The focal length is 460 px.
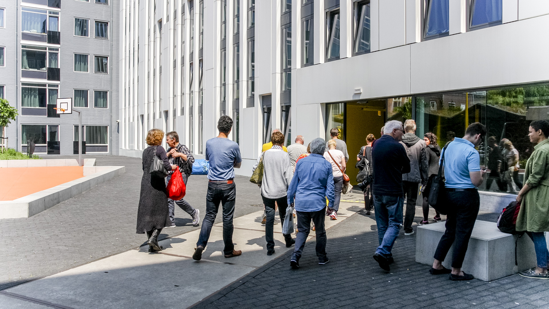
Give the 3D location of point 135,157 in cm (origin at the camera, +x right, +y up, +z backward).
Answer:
(-1237, -27, -4069)

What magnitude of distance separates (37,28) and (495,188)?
44.9 m

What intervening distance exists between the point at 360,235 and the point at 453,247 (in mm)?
2525

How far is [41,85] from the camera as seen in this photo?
43250 mm

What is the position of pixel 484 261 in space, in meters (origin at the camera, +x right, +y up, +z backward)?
(2.42, -1.23, -5.29)

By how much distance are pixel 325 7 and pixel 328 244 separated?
10.3 m

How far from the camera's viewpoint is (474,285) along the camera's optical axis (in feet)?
16.9

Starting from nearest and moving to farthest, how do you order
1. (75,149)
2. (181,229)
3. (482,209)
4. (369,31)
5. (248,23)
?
(181,229) < (482,209) < (369,31) < (248,23) < (75,149)

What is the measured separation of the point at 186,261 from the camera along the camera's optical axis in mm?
6293

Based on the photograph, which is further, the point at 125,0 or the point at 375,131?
the point at 125,0

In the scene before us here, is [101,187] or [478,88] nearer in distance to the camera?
[478,88]

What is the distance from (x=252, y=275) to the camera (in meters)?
5.59

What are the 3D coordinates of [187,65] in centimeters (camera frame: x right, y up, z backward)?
(-534, 548, -2814)

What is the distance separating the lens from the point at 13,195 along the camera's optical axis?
12.8 m

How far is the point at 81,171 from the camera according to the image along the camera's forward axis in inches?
848

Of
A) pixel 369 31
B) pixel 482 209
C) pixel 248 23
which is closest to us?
pixel 482 209

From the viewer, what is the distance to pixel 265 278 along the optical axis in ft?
18.0

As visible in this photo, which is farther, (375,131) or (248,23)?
(248,23)

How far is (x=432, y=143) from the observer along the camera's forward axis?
845 cm

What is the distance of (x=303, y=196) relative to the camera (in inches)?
234

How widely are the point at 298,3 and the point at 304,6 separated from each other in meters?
0.36

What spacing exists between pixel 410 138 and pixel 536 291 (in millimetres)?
3495

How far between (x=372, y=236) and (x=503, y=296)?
310cm
